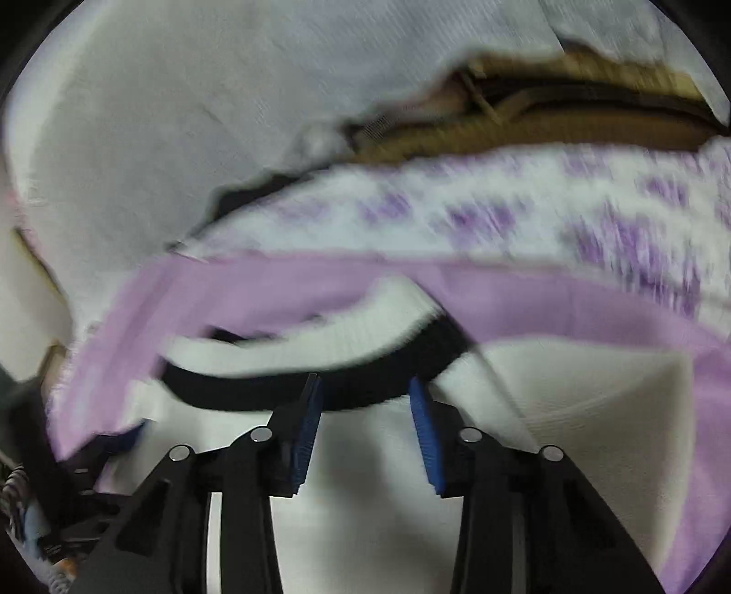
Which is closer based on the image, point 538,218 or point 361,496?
point 361,496

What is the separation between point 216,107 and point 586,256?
48.1cm

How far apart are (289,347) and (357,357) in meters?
0.051

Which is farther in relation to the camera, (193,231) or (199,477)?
(193,231)

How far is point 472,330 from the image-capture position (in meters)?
0.130

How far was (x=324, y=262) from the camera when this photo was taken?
204 millimetres

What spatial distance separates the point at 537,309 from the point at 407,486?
100 mm

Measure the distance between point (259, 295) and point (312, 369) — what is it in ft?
0.340

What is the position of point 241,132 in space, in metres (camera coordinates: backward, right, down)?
(-0.333, -0.192, -0.271)

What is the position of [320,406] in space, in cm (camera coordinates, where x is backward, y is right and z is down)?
(-12.1, -2.1, 4.3)

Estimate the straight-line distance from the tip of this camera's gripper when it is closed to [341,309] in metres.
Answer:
0.060

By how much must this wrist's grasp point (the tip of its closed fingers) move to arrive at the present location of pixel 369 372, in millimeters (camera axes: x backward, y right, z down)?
(-10, 0, -6)

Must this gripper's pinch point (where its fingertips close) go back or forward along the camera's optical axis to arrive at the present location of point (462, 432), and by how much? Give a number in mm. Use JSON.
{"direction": "back", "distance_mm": 49}

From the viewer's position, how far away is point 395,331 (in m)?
0.145

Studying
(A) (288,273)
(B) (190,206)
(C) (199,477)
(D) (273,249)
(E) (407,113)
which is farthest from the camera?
(B) (190,206)

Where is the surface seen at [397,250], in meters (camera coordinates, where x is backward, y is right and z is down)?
(-0.177, 0.019, -0.039)

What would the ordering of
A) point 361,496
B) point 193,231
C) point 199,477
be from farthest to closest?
point 193,231
point 361,496
point 199,477

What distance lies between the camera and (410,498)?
0.097 m

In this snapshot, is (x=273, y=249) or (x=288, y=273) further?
(x=273, y=249)

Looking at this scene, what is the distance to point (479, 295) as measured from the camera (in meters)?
0.136

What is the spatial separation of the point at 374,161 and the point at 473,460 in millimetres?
349

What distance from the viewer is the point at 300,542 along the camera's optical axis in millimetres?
98

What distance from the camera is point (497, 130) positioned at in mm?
260

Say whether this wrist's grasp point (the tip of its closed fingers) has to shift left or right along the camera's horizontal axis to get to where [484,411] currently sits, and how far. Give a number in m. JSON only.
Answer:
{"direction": "right", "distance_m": 0.047}

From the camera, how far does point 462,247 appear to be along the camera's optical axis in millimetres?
154

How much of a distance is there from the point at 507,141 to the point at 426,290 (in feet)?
0.849

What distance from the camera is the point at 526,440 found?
3.48 inches
